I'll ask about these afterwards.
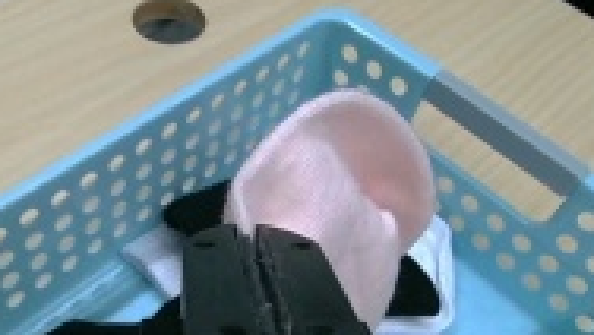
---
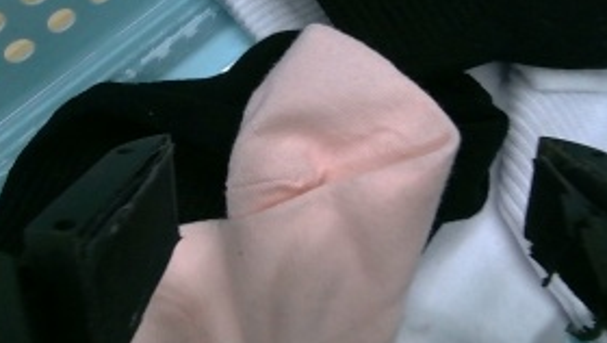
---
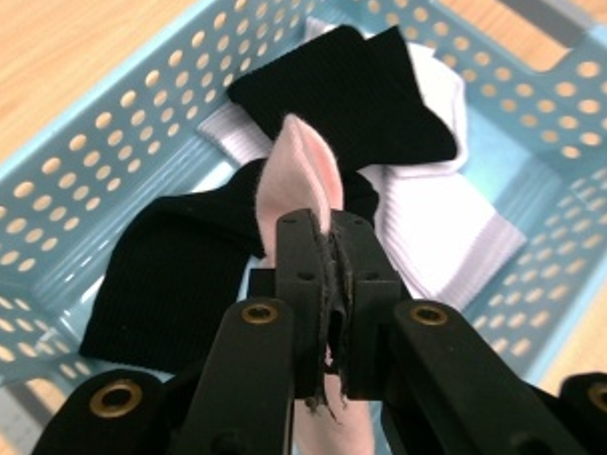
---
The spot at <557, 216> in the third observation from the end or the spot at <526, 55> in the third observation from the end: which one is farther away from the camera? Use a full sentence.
Between the spot at <557, 216> in the third observation from the end and the spot at <526, 55> in the third observation from the end, the greater distance from the camera belongs to the spot at <526, 55> in the third observation from the end.

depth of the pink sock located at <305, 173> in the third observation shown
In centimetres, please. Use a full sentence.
The z-distance from the camera to the pink sock located at <305, 173> in the third observation shown is 13.2 cm.

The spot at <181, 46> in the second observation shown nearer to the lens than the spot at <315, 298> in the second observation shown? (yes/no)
no

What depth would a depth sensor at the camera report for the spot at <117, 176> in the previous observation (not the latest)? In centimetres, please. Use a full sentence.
Along the camera's viewing axis, the spot at <117, 176> in the previous observation (not the latest) is 8.0 cm out.

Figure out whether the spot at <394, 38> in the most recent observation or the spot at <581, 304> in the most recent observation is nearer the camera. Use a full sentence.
Between the spot at <581, 304> in the most recent observation and the spot at <394, 38> in the most recent observation, the lens is nearest to the spot at <581, 304> in the most recent observation.

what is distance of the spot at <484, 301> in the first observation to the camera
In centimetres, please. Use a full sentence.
From the lens, the spot at <484, 301> in the first observation is about 36.2 cm away.

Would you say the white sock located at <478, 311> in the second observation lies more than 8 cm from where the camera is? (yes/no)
yes

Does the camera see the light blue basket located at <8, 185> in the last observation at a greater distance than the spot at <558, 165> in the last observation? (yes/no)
no

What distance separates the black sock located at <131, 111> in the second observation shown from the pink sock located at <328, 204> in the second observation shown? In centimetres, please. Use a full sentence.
In the real scene, the black sock located at <131, 111> in the second observation shown and the pink sock located at <328, 204> in the second observation shown are separated by 6.1 cm, point to point.

